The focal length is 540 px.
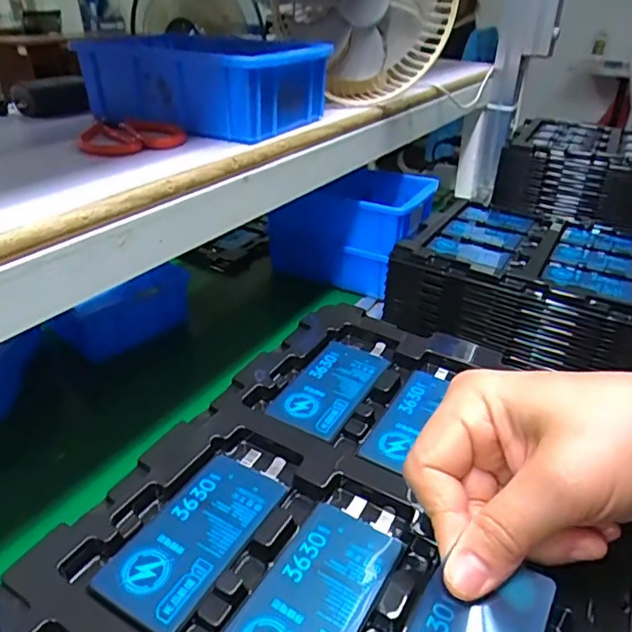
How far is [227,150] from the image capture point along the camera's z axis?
1.455 ft

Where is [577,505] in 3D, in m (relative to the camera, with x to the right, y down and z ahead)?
(0.089, 0.065, 0.185)

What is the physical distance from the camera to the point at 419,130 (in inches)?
26.62

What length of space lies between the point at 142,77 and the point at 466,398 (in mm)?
383

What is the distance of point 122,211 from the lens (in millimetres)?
329

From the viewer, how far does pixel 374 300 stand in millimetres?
686

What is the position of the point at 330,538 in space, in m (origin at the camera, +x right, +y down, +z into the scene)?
(0.006, 0.098, 0.240)

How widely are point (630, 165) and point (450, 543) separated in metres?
0.671

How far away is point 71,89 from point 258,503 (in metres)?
0.418

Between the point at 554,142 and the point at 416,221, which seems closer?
the point at 416,221

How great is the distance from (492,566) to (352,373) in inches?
6.30

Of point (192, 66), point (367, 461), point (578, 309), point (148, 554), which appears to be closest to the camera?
point (148, 554)

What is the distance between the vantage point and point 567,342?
0.512m

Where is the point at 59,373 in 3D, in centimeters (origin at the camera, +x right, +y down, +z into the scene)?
(-28.0, 6.2, 59.4)

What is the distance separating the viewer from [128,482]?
26.4cm

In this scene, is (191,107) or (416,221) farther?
(416,221)

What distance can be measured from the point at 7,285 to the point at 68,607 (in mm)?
160

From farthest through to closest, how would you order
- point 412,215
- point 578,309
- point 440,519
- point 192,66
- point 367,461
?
point 412,215
point 578,309
point 192,66
point 367,461
point 440,519

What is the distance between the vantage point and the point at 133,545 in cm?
23.3

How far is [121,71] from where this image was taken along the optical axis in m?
0.455

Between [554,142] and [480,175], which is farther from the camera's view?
[480,175]

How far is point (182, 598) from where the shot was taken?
215 mm
